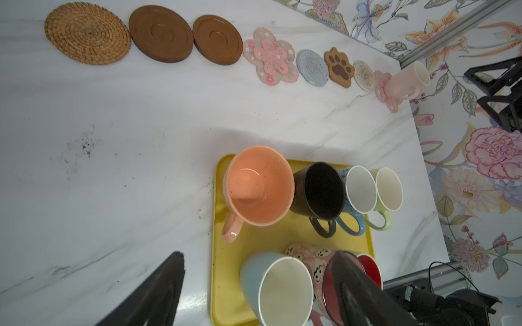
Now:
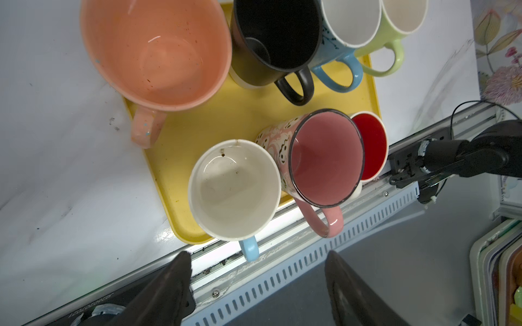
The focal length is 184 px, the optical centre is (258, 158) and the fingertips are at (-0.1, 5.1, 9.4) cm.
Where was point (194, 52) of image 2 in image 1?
[261, 181]
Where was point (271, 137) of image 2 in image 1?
[304, 257]
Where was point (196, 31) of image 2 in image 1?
[268, 172]
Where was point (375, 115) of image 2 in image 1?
[372, 258]
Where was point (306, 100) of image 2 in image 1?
[329, 235]
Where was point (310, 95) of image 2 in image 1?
[332, 233]
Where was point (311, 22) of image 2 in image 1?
[340, 196]
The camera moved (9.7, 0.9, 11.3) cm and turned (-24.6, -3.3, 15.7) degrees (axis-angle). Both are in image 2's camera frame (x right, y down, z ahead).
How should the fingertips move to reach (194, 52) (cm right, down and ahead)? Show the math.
Same point in image 1: (261, 181)
Lens distortion: small
Without the rotation = (261, 181) rotated by (24.6, 3.3, -15.7) degrees = (267, 98)
Shift in x = 267 - 194 = 73 px
Pixels from centre = 267 - 258 = 9 px
Depth = (focal length * move right - pixels from centre * move ahead) / shift = (184 * 9.7 - 9 * 11.3) / 73 = (1784.8 - 101.7) / 73 = 1683.1 / 73 = 23.1 cm
Right of the camera: about -8.0 cm
Down from the camera: about -12.6 cm
Offset = (right, down, depth) - fingertips = (-8.0, -12.6, 23.1) - (-0.1, 5.1, 9.4) = (-7.9, -17.7, 13.7) cm
Would the fingertips close on that exact spot? no
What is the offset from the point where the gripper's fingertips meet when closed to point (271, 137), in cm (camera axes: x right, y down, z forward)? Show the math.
Same point in image 1: (304, 257)
Lens distortion: small
Without the rotation = (304, 257) rotated by (24.6, 3.3, -15.7) degrees = (323, 156)
Shift in x = 323 - 271 = 52 px
Pixels from centre = 323 - 258 = 65 px
Depth = (focal length * move right - pixels from centre * move ahead) / shift = (184 * 9.7 - 65 * 11.3) / 52 = (1784.8 - 734.5) / 52 = 1050.3 / 52 = 20.2 cm
Right of the camera = (x - centre x) * depth / focal length = (271 - 258) * 20.2 / 184 = 1.4 cm
Down from the camera = (y - centre y) * depth / focal length = (137 - 158) * 20.2 / 184 = -2.3 cm
Offset = (right, down, depth) - fingertips = (1.4, -2.3, 20.2) - (-0.1, 5.1, 9.4) = (1.5, -7.4, 10.8) cm
Would the fingertips close on that exact spot? no
